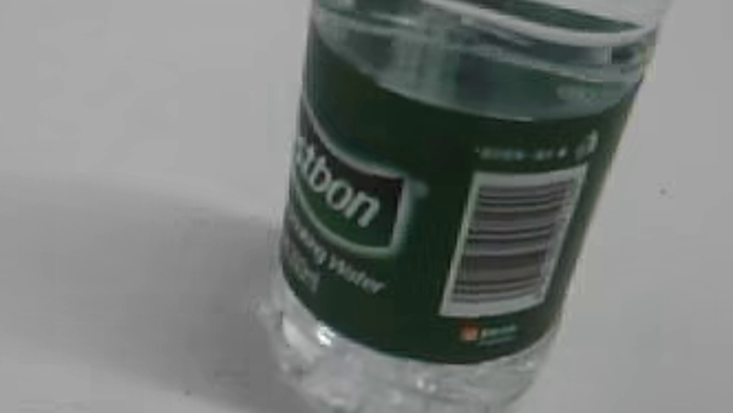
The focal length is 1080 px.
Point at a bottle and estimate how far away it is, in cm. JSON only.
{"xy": [462, 146], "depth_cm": 17.1}
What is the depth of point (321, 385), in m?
0.212
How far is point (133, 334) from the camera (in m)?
0.230
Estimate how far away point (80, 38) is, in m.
0.331
